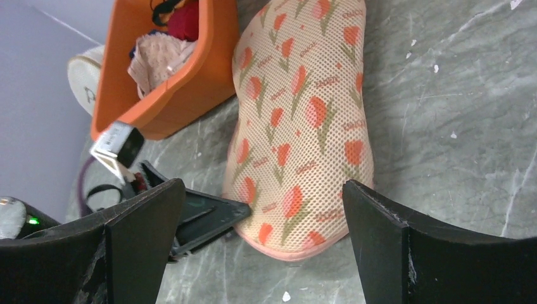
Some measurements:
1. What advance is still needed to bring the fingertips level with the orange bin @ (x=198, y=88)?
roughly 218 millimetres
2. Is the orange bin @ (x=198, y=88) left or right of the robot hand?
left
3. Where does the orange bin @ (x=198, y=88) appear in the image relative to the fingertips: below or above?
above
